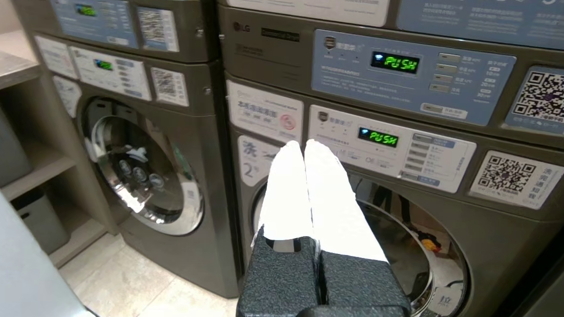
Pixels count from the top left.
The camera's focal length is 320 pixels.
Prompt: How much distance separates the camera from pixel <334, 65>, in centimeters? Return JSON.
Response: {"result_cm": 53.9}

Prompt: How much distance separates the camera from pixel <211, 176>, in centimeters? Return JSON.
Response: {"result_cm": 93.3}

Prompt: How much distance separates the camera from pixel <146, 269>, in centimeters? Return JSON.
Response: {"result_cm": 143.9}

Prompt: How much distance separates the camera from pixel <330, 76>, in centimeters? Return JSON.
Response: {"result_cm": 55.2}

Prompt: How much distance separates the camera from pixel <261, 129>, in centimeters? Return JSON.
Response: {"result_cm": 70.4}

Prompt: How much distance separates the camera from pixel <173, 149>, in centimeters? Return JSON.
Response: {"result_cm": 92.7}

